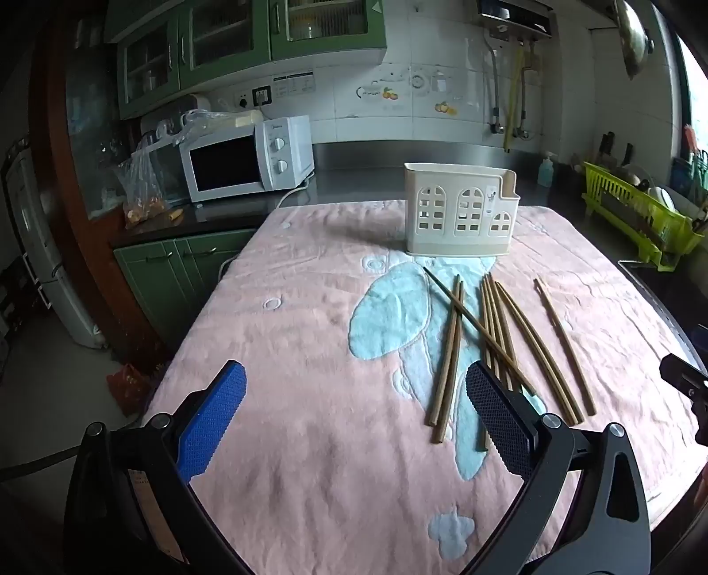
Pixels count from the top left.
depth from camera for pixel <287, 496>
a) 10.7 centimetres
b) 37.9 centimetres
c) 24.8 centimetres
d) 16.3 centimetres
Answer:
d
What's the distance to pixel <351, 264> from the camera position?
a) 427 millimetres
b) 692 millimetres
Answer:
a
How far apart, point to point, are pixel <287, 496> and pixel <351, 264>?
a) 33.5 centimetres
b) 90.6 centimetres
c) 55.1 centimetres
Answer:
a
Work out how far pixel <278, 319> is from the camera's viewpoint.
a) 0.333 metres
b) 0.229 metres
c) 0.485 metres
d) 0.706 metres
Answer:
a
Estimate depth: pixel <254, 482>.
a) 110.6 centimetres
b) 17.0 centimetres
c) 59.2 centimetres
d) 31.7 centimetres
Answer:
b
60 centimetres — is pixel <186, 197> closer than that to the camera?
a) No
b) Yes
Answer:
a
